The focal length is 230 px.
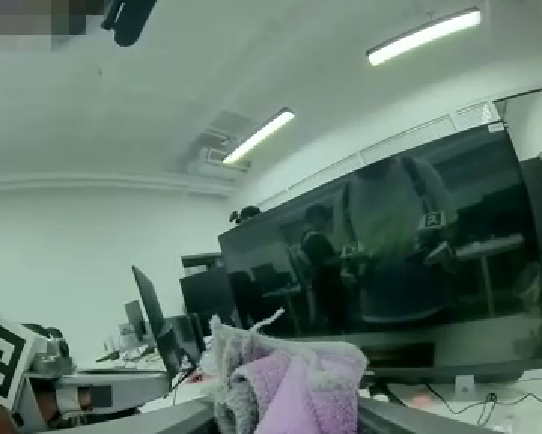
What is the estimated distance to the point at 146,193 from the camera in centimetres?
343.2

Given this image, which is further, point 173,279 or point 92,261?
point 173,279

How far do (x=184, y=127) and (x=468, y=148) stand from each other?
139.33 inches

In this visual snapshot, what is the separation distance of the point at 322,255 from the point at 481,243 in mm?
260

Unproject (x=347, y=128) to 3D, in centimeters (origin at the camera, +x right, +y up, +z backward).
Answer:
(103.1, 126.4, -313.3)

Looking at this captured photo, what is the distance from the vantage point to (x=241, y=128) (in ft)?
12.25

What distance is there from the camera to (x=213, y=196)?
4.36 metres

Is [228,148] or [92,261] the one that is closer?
[92,261]

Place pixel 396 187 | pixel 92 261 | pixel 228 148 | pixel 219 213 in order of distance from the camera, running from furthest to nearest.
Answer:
pixel 219 213 > pixel 228 148 > pixel 92 261 > pixel 396 187

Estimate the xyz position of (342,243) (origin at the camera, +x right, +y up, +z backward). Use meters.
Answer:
(0.125, -0.043, -0.386)

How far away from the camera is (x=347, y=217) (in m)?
0.39

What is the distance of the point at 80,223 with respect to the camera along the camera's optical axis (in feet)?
8.47

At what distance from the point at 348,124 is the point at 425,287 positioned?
3268mm

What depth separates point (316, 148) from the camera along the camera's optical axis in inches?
134.98

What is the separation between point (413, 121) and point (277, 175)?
2146mm

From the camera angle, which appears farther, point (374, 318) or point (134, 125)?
point (134, 125)

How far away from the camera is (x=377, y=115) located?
2871 millimetres

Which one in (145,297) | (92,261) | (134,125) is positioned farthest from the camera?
(134,125)

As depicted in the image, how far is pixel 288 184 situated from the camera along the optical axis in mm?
3758

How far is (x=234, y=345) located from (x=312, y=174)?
138.59 inches

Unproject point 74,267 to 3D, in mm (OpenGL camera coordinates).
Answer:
(-2444, -472, -2317)

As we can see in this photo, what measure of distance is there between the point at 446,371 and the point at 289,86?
3661 mm

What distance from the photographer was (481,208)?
0.837 ft
